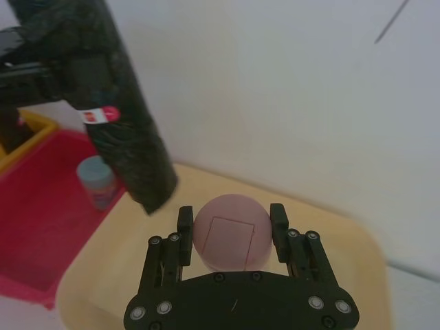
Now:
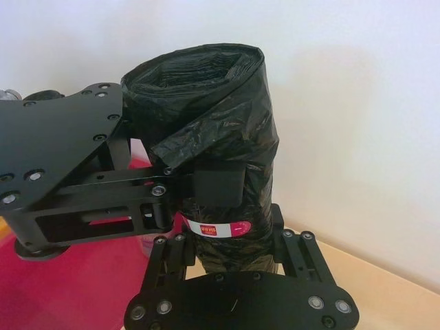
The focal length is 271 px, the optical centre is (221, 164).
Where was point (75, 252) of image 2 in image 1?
[33, 213]
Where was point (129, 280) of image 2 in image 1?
[85, 228]
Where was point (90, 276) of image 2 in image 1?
[50, 229]
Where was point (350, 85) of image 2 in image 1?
[227, 63]
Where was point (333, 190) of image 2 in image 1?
[232, 139]
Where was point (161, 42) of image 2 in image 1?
hidden
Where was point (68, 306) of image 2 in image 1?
[34, 253]
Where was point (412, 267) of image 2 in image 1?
[289, 188]
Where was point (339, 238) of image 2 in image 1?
[243, 175]
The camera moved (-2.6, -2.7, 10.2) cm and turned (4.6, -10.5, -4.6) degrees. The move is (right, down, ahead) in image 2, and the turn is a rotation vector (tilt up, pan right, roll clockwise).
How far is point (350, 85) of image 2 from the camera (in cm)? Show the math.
Match in image 1: (227, 63)
Lens distortion: small
Without the rotation = (227, 63) rotated by (-4.6, 10.5, 4.6) degrees = (284, 88)
Parallax in x = 284 - 350 = -66 px
Pixels from centre = 284 - 221 = 63 px
Depth = (focal length · move right - pixels from centre · move ahead) / parallax = (271 · (-2.6) - 63 · 10.2) / (-66) = (-704.6 - 642.6) / (-66) = -1347.2 / (-66) = 20.4 cm
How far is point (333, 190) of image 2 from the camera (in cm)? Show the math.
Match in image 1: (232, 139)
Lens distortion: small
Without the rotation = (232, 139) rotated by (-4.6, 10.5, 4.6) degrees = (284, 164)
Parallax in x = 284 - 333 = -49 px
Pixels from centre = 284 - 221 = 63 px
Depth = (focal length · move right - pixels from centre · move ahead) / parallax = (271 · (-2.6) - 63 · 10.2) / (-49) = (-704.6 - 642.6) / (-49) = -1347.2 / (-49) = 27.5 cm
